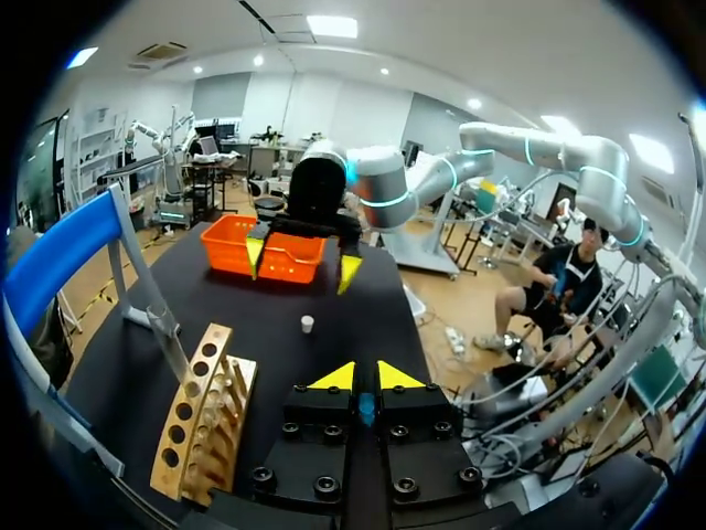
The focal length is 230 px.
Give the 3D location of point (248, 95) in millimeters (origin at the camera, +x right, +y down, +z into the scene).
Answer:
(-2545, -3968, 3499)

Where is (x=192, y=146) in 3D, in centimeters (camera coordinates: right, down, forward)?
(-224.4, -169.8, 207.0)

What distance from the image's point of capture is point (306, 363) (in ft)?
1.183

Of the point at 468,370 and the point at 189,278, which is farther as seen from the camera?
the point at 468,370

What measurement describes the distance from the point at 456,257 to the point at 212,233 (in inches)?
109.21

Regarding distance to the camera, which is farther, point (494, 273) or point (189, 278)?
point (494, 273)

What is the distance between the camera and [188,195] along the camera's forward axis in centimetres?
193.8

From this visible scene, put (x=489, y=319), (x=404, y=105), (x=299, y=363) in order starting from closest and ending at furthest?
(x=299, y=363) → (x=489, y=319) → (x=404, y=105)

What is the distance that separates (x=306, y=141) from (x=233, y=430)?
4.280 m

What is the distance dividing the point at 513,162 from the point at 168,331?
650.8cm

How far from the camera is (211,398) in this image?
24.5cm

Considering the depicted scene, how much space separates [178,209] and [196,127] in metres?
3.799

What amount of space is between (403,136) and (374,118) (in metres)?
0.753

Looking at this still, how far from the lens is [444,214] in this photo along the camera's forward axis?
233.7 cm

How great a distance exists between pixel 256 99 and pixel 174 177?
10.594ft

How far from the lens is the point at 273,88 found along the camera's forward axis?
11.522 ft

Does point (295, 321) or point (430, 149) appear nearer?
point (295, 321)

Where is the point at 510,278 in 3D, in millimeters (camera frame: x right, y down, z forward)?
(2021, 28, 2828)

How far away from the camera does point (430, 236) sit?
96.76 inches

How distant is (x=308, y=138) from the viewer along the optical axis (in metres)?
3.460

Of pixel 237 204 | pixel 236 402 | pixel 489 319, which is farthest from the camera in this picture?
pixel 237 204

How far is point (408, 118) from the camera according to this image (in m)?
4.220

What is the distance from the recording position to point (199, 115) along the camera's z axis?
11.532ft
